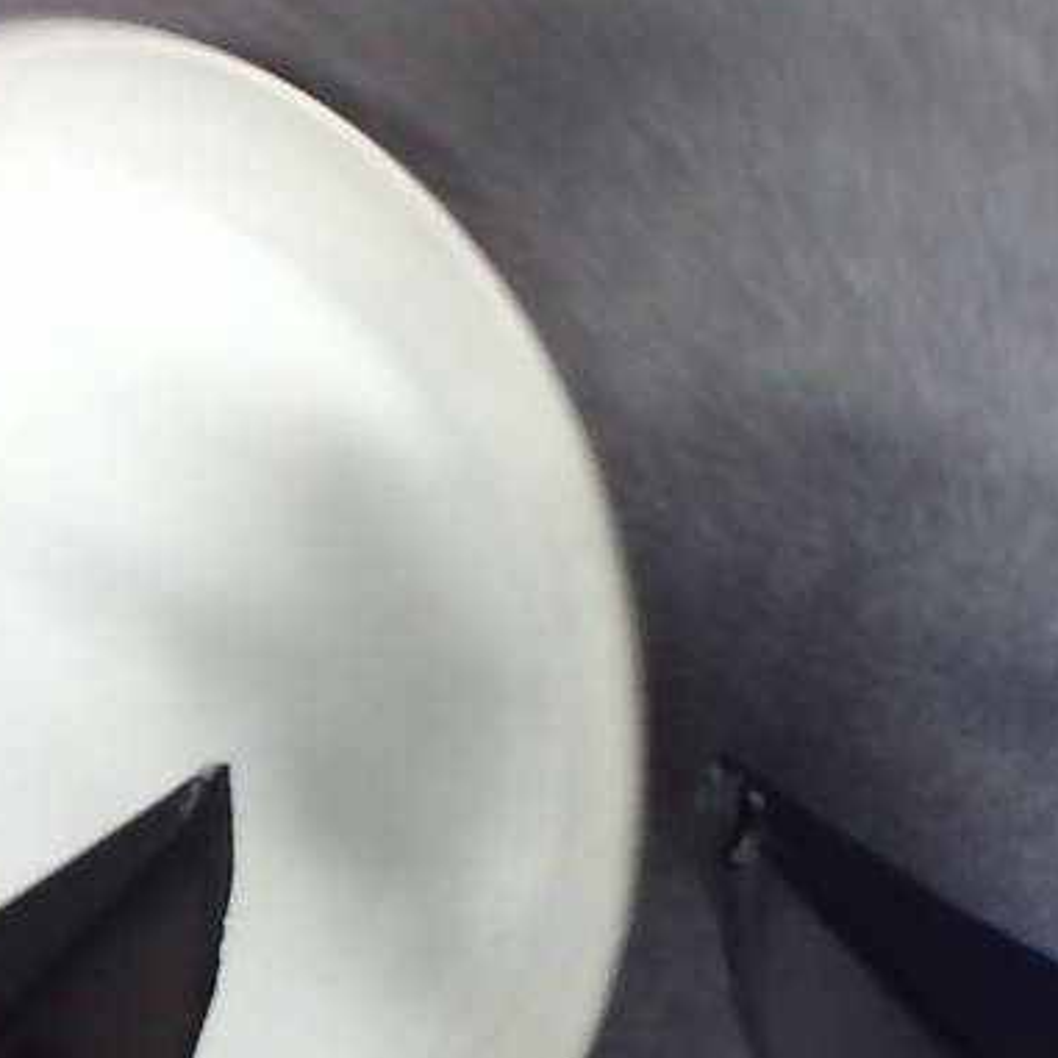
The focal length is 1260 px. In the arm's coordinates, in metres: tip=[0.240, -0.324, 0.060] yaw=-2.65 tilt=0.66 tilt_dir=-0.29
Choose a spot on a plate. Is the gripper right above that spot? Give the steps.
Plate: pixel (65, 578)
Going straight down, the gripper lands at: (588, 779)
Offset right in the picture ≈ -0.098 m
Offset up in the picture ≈ 0.030 m
Picture right, in the arm's axes = (cos(yaw), sin(yaw)) = (cos(-2.65), sin(-2.65)) = (-0.882, -0.472)
Picture up, in the arm's axes = (-sin(yaw), cos(yaw)) = (0.472, -0.882)
Move = offset right * picture right + offset up * picture up = -0.098 * (-0.882, -0.472) + 0.030 * (0.472, -0.882) = (0.101, 0.020) m
Target = tip + move = (0.240, -0.324) + (0.101, 0.020) = (0.341, -0.304) m
Length of the move = sqrt(0.101^2 + 0.020^2) = 0.103 m
Lined up (within 0.02 m)? 0.103 >= 0.02, so no
